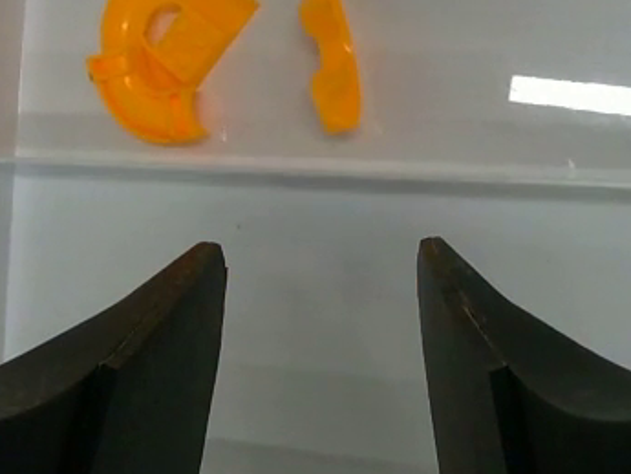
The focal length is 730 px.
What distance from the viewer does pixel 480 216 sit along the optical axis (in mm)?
207

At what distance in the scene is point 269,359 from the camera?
228 mm

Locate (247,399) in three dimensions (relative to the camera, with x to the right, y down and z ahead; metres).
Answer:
(-0.021, 0.050, 0.230)

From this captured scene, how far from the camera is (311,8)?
0.669 ft

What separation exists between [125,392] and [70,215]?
0.170 metres

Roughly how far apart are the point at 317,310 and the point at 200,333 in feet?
0.319

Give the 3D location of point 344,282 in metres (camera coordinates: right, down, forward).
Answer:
(0.009, 0.013, 0.219)

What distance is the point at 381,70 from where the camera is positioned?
0.212 meters

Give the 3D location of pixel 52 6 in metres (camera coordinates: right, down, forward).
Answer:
(-0.090, -0.078, 0.242)

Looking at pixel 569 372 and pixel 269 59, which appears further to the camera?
pixel 269 59

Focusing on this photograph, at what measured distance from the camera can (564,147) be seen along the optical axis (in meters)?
0.199

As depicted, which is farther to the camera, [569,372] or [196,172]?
[196,172]

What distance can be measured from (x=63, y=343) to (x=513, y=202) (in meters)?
0.142

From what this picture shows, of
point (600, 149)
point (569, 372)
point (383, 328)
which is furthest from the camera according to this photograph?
point (383, 328)

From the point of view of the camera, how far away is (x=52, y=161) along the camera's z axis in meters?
0.241

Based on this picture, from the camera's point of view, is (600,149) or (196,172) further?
(196,172)

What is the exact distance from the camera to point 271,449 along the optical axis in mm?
229

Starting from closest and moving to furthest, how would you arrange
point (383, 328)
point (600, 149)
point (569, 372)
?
point (569, 372) < point (600, 149) < point (383, 328)

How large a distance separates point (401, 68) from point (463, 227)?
50mm

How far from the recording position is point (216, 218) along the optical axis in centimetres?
23.0

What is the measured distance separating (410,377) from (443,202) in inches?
2.06

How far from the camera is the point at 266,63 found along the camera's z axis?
0.222 metres

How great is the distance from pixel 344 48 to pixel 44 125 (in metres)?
0.110
